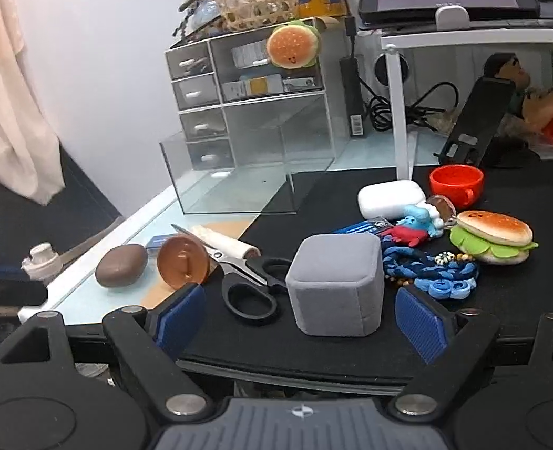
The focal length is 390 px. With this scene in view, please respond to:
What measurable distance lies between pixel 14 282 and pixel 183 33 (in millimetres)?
475

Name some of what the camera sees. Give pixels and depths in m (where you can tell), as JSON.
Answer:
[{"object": "blue braided cord", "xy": [429, 271]}, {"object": "grey box", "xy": [336, 284], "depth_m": 0.204}]

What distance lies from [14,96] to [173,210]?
68.5cm

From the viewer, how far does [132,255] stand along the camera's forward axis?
0.330 m

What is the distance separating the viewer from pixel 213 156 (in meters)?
0.377

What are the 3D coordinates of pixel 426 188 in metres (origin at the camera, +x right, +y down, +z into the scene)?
(0.147, -0.035, 0.365)

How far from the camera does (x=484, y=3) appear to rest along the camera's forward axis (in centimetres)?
25.7

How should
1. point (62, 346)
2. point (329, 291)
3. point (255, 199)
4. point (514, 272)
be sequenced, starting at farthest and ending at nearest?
point (255, 199)
point (514, 272)
point (329, 291)
point (62, 346)

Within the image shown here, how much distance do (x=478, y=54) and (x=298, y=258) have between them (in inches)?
18.50

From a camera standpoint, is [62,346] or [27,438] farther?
[62,346]

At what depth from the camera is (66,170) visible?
0.882 m

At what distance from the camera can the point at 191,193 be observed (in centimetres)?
41.6

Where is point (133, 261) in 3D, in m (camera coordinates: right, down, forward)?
(-0.124, 0.033, 0.325)

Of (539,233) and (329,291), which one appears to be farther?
(539,233)

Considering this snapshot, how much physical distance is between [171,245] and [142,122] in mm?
560

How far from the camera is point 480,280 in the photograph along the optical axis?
229 mm

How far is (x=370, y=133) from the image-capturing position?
1.862 feet

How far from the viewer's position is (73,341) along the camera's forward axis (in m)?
0.082
